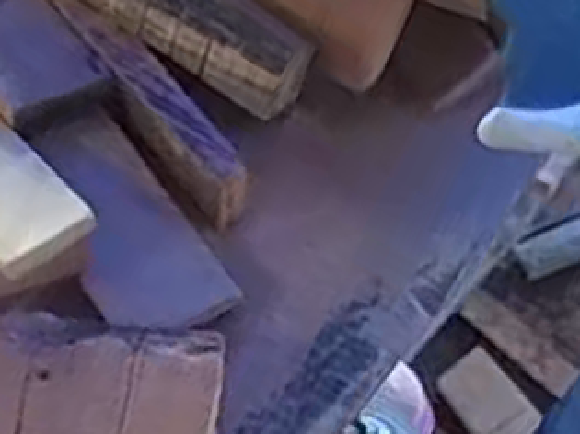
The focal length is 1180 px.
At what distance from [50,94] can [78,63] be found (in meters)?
0.022

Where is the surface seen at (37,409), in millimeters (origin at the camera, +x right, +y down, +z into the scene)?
(-97, 74, 469)

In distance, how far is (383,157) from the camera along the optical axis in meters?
0.516

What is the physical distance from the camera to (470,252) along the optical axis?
0.504 m

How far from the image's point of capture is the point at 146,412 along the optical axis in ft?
1.509

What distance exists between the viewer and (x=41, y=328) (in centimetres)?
48.1

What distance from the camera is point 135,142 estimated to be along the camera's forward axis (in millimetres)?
537

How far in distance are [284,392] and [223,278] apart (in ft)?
0.180

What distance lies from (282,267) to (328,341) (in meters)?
0.040

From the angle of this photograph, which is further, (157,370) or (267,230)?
(267,230)

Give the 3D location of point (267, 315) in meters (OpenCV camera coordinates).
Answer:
(-0.009, 0.041, 0.504)

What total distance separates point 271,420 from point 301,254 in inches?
2.90

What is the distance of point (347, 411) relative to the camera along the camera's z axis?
483 mm

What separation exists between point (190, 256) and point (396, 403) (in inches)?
21.07

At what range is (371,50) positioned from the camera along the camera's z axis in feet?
1.650

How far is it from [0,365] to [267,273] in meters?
0.115

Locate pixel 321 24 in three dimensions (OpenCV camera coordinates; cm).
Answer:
(1.4, -8.3, 50.8)

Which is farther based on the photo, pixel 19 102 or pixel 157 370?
pixel 19 102

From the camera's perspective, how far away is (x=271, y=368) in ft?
1.615

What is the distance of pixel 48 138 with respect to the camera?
517 millimetres
